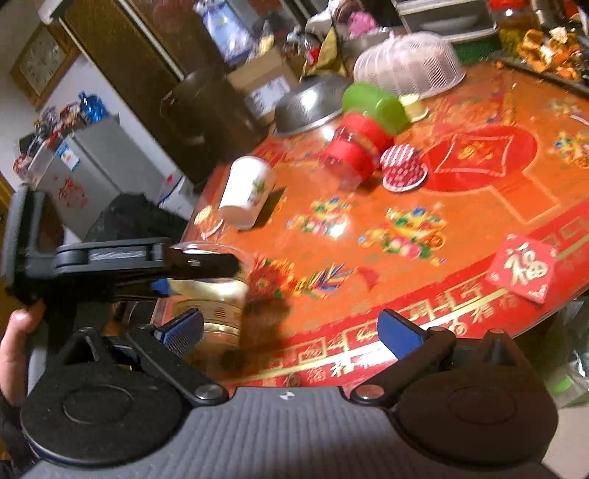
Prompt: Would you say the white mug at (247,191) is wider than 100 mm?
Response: no

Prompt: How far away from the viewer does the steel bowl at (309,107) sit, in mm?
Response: ~524 mm

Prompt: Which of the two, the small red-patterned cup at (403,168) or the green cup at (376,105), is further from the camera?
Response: the green cup

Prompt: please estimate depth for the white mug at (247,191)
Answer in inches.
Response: ~13.5 in

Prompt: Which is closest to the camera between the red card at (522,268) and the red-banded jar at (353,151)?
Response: the red card

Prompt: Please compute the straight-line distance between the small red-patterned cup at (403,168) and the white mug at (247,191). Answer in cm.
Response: ~19.2 cm

